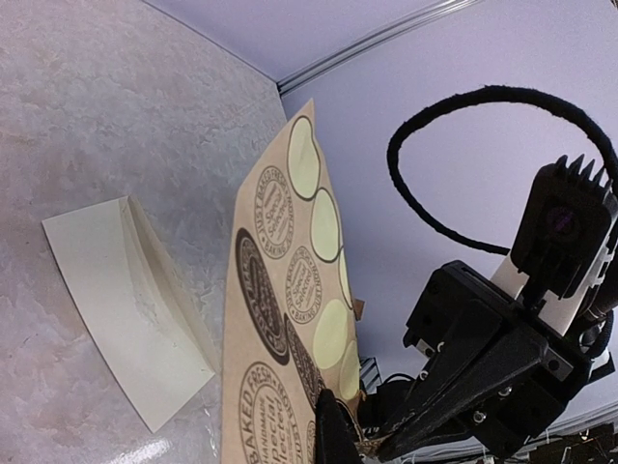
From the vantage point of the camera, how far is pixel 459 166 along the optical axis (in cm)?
68.1

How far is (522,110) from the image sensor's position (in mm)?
610

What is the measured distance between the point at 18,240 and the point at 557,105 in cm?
35.8

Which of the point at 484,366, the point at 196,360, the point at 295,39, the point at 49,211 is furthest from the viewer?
the point at 295,39

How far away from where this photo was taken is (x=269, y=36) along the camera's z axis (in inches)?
26.63

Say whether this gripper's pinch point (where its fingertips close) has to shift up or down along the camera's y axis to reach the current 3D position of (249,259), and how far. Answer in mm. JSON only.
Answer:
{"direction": "up", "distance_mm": 45}

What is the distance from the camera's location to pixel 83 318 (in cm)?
24.7

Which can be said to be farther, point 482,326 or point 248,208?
point 482,326

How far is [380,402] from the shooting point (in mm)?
505

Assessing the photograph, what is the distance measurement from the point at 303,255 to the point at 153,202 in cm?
32.4

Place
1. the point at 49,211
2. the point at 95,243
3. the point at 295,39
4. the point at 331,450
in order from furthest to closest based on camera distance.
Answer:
the point at 295,39 → the point at 95,243 → the point at 49,211 → the point at 331,450

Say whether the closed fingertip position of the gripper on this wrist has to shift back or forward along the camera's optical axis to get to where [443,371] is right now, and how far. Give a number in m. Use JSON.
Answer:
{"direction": "forward", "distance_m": 0.022}

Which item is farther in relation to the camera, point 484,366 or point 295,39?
point 295,39

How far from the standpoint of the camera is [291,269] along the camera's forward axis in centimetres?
9.2

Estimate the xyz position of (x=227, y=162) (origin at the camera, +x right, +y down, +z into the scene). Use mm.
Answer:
(-131, -110, 523)

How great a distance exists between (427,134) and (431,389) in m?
0.699

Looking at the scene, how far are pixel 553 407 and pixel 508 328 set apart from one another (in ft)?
0.166

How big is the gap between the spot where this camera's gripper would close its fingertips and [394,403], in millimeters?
471

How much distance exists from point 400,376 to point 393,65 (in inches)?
29.26

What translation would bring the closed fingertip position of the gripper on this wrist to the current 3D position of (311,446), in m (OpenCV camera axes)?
(-0.001, -0.002, -0.026)

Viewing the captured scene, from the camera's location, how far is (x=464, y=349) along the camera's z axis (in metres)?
0.123

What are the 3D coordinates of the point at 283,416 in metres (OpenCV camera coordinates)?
(-0.006, 0.038, 0.065)

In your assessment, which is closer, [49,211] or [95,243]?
[49,211]

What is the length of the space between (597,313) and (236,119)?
593 mm

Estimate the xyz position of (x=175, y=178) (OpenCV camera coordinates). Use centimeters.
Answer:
(-17.2, -6.9, 41.0)

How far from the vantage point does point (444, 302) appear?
0.163 meters

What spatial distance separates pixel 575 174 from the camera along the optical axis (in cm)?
9.3
